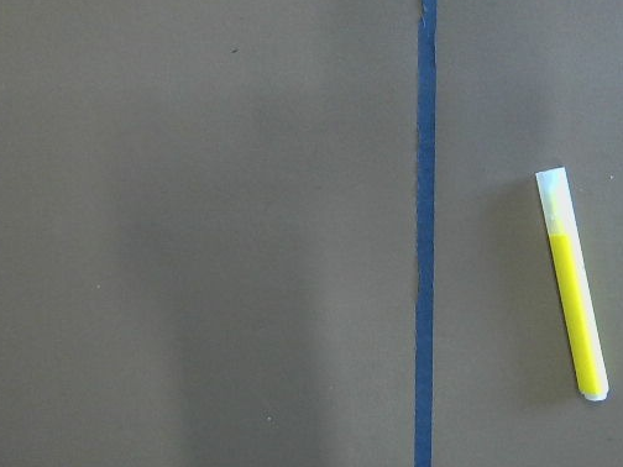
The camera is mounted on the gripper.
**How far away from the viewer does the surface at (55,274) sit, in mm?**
I'd say 357 mm.

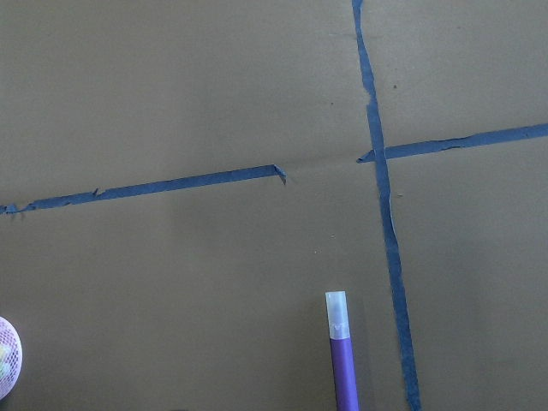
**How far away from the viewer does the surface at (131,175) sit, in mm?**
I'd say 377 mm.

